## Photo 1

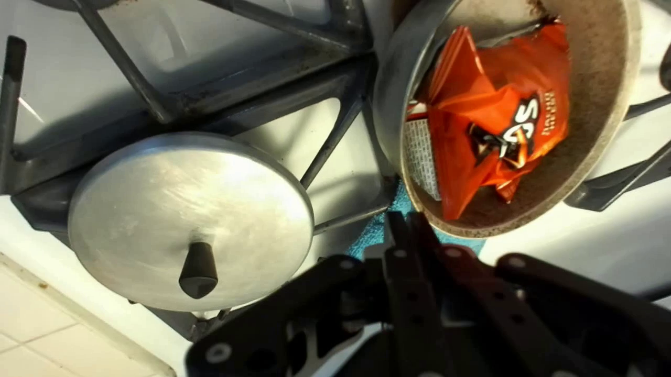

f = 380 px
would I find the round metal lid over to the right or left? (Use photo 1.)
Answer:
left
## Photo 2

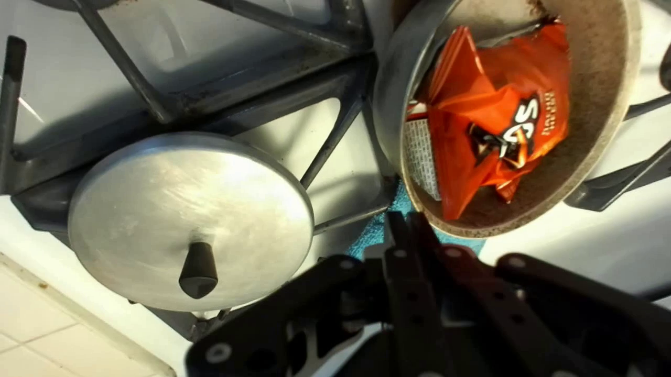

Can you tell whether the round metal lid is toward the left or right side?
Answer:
left
